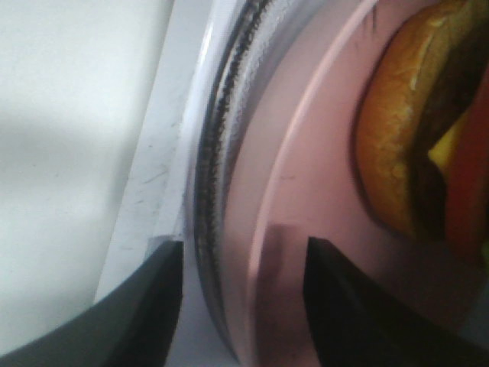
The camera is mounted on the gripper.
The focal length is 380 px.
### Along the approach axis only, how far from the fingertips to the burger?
3.2 cm

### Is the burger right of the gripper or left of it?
right

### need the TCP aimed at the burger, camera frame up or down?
up

